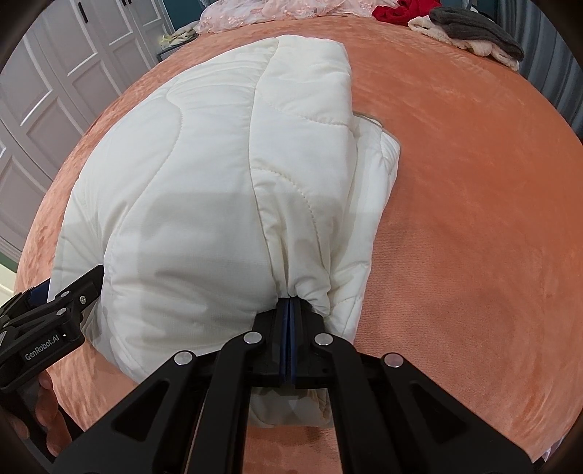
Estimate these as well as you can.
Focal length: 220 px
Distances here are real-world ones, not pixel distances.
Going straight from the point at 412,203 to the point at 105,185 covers 210 millimetres.
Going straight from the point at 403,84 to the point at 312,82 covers 248 millimetres.
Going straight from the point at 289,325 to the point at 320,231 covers 43 millimetres.
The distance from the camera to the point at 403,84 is 246 millimetres.
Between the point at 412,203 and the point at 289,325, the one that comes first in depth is the point at 289,325.
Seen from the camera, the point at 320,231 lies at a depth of 99 millimetres.
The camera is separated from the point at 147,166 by 89 millimetres.
